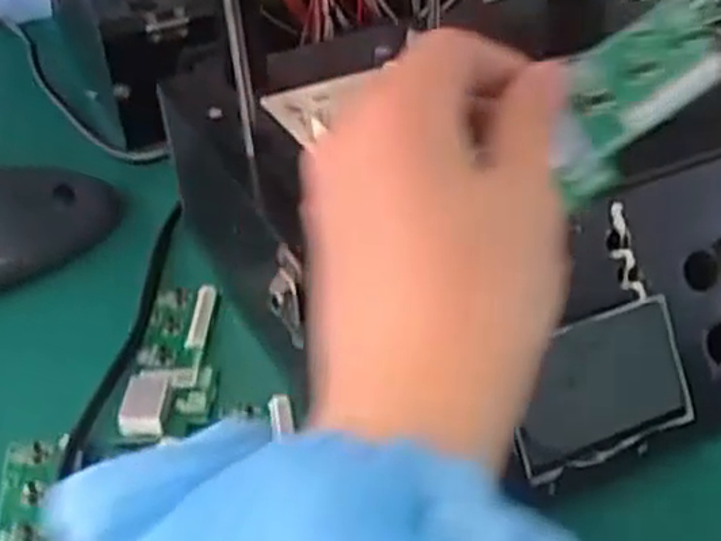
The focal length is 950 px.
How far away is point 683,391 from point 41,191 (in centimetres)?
35.4

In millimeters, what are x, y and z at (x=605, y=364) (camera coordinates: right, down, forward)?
(88, 34, 342)

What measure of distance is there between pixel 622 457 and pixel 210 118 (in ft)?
0.774

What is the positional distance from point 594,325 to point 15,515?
223 mm

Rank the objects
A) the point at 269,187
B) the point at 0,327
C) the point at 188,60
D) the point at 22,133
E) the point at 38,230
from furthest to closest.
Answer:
the point at 22,133 → the point at 188,60 → the point at 38,230 → the point at 0,327 → the point at 269,187

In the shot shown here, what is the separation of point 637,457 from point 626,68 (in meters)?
0.146

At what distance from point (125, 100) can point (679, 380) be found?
1.238ft

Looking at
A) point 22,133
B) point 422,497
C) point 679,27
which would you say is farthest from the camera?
point 22,133

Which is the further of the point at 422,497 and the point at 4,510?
the point at 4,510

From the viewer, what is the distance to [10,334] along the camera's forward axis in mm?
456

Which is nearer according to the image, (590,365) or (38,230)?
(590,365)

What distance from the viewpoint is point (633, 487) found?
1.148 feet

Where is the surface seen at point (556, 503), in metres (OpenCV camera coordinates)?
(0.070, 0.083, 0.339)

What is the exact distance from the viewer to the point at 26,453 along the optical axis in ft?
1.238

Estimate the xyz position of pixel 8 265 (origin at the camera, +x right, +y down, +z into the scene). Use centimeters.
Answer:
(-18.1, -0.2, 48.8)

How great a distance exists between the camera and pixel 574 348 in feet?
1.108

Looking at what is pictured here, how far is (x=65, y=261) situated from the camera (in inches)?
19.77

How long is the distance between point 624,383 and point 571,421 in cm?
2.6

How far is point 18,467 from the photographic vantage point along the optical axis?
0.372 metres

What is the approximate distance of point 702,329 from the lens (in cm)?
37.0

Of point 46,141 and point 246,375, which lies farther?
point 46,141

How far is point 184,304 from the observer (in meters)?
0.452

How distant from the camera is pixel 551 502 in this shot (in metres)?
0.339
